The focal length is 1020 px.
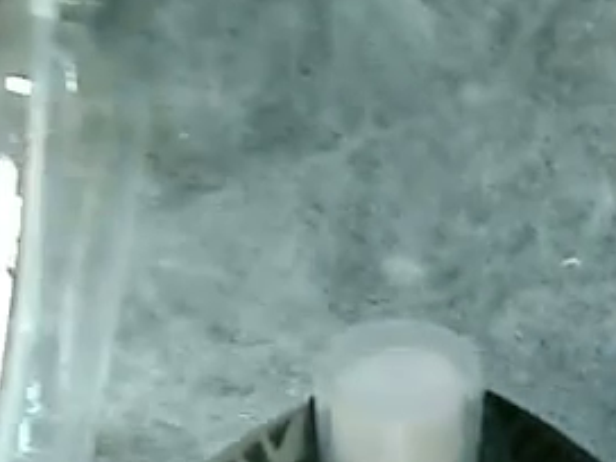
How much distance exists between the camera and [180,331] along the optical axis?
20.8 cm

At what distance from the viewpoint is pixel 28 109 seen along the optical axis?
7.75 inches

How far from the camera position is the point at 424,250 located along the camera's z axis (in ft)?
0.63

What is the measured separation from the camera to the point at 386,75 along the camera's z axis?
18.2 cm

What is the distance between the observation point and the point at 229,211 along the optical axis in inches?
7.74

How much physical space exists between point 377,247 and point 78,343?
0.07 m

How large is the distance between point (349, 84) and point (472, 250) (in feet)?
0.12

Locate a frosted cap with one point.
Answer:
(397, 390)

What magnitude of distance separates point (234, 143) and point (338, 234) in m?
0.03

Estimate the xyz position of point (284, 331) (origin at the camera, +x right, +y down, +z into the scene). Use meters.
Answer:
(-0.005, 0.020, 0.203)

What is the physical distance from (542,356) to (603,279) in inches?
0.78

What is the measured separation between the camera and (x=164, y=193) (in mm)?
198

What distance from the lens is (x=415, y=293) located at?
7.68 inches

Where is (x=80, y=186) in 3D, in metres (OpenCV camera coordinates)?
(-0.042, -0.008, 0.200)

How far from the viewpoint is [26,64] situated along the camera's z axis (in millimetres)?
193
